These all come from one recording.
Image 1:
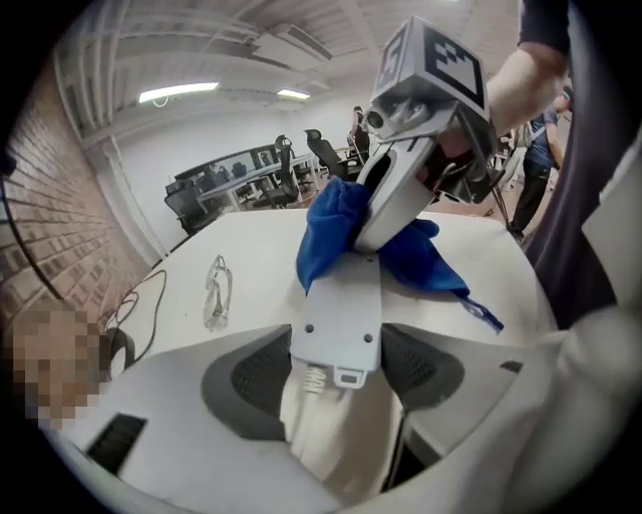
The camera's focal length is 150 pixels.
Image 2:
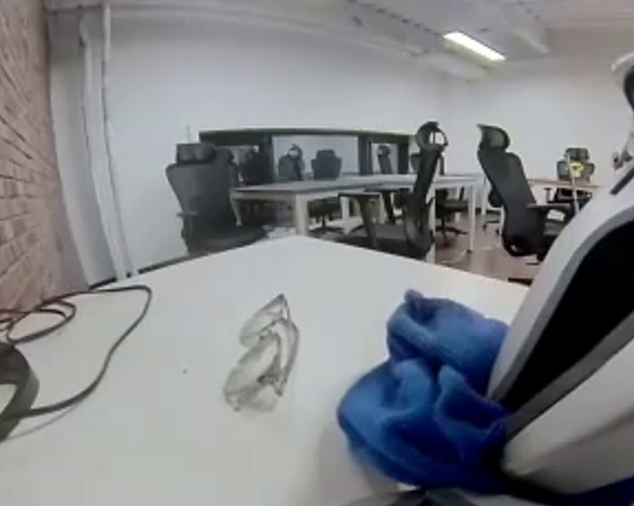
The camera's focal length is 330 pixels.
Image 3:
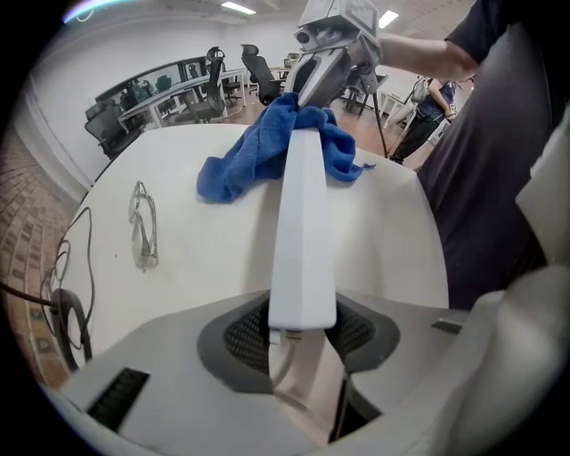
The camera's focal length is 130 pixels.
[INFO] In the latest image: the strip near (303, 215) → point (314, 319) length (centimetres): 6.7
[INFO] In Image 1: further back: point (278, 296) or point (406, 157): point (278, 296)
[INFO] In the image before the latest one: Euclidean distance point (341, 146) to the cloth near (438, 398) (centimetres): 459.3
